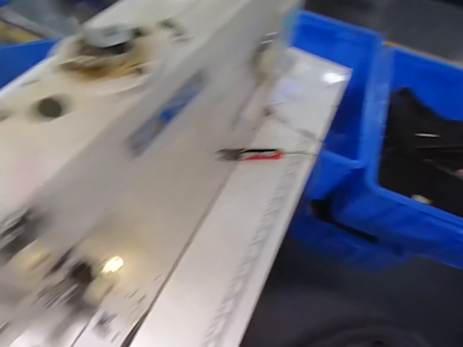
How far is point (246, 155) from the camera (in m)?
0.428
